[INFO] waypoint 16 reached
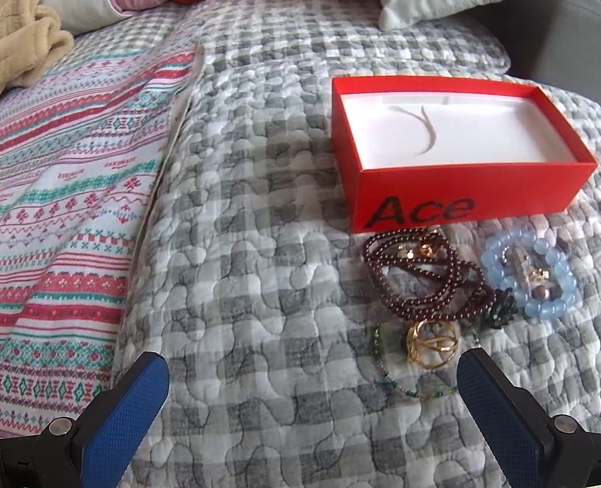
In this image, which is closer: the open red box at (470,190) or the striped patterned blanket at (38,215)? open red box
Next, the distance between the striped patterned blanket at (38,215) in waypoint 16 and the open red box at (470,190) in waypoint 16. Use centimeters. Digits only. 42.8
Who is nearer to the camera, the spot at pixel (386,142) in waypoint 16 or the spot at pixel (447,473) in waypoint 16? spot at pixel (447,473) in waypoint 16
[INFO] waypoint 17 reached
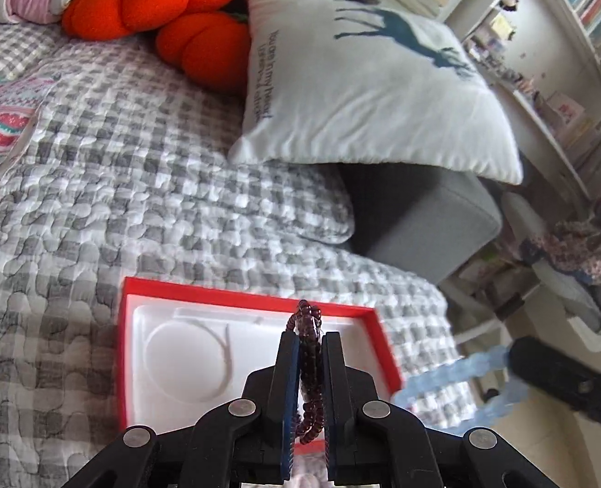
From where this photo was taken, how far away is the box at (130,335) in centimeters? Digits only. 15.7
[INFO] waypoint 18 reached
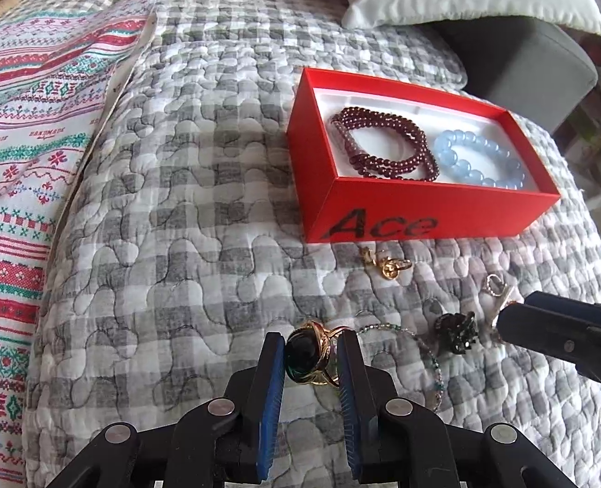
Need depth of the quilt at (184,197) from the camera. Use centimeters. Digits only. 19.1
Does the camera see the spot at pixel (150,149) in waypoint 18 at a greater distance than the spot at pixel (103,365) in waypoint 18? yep
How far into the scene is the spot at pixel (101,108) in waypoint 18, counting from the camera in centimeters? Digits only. 25.5
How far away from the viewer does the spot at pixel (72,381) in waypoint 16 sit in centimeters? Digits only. 21.3
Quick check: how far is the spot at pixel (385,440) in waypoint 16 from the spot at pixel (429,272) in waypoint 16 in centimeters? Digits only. 10.2
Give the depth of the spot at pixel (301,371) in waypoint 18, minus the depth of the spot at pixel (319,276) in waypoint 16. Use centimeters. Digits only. -8.1
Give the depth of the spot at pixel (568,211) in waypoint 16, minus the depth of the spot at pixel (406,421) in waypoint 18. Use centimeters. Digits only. 14.2
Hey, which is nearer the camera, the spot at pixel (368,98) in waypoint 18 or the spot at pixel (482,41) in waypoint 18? spot at pixel (368,98) in waypoint 18
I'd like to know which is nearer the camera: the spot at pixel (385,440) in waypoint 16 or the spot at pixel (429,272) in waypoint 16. spot at pixel (385,440) in waypoint 16
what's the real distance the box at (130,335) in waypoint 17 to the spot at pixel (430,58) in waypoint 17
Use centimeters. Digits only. 48.6
